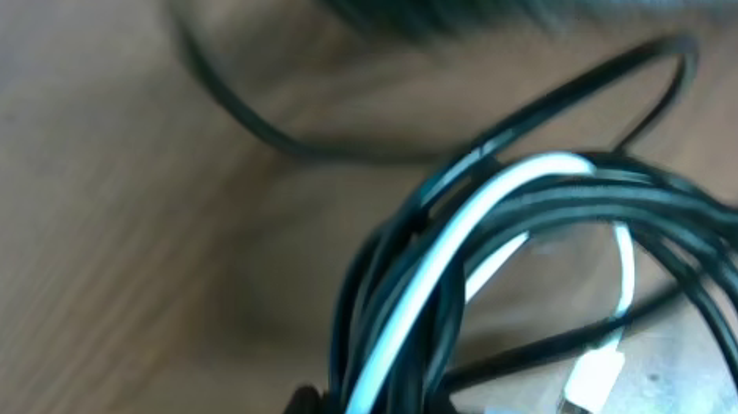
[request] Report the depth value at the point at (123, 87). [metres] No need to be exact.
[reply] The camera is 0.30 metres from the point at (123, 87).
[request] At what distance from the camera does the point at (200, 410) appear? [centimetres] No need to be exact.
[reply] Roughly 25 centimetres from the viewpoint.
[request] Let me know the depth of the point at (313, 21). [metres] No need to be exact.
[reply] Approximately 0.29 metres.
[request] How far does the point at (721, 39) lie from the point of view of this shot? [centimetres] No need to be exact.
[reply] Approximately 24 centimetres.
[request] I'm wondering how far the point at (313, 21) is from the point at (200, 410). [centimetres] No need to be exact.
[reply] Approximately 21 centimetres.
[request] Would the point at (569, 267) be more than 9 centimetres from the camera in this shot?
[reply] Yes
